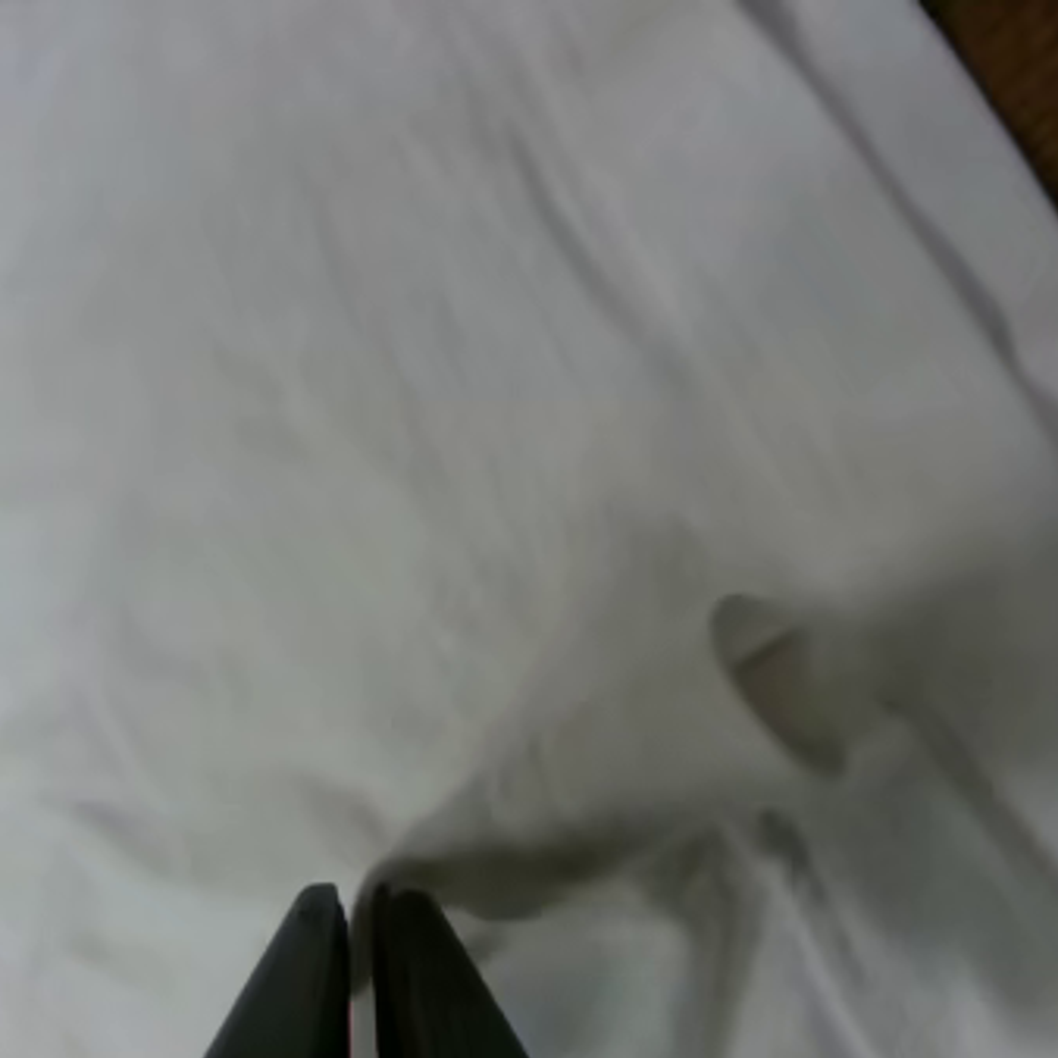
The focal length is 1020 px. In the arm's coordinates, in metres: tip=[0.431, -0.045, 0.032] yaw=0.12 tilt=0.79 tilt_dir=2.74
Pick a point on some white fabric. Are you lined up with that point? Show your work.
White fabric: pixel (442, 330)
Going straight down, the gripper lands at: (601, 827)
Offset right in the image ≈ -0.026 m
Offset up in the image ≈ 0.064 m
Image right, in the arm's axes = (cos(yaw), sin(yaw)) = (cos(0.12), sin(0.12)) = (0.993, 0.120)
Image up, in the arm's axes = (-sin(yaw), cos(yaw)) = (-0.120, 0.993)
Move = offset right · image right + offset up · image up = -0.026 · (0.993, 0.120) + 0.064 · (-0.120, 0.993) = (-0.033, 0.060) m
Goal = tip + move = (0.431, -0.045) + (-0.033, 0.060) = (0.398, 0.015) m
Length of the move = √((-0.033)² + 0.060²) = 0.068 m
Lined up (within 0.02 m)? 0.068 ≥ 0.02, so no
